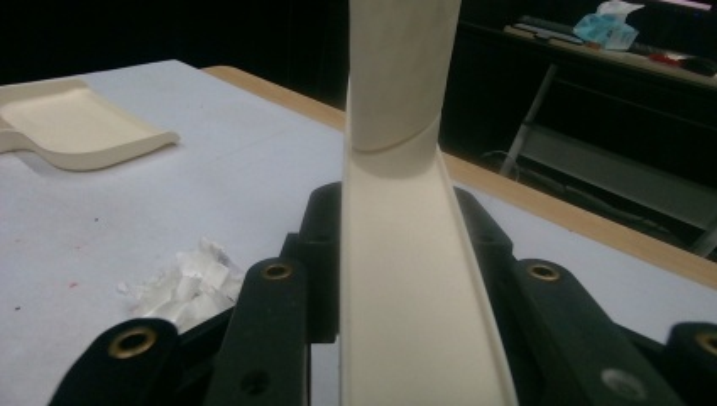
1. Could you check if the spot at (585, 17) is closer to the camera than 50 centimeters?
No
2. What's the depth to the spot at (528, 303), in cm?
6.4 centimeters or so.
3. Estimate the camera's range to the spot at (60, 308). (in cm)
About 20.5 centimeters from the camera.
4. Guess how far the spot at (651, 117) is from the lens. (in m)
I'd estimate 1.281 meters.
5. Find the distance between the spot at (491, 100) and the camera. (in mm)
That's 1578 millimeters.
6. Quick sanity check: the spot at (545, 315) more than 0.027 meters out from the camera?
Yes
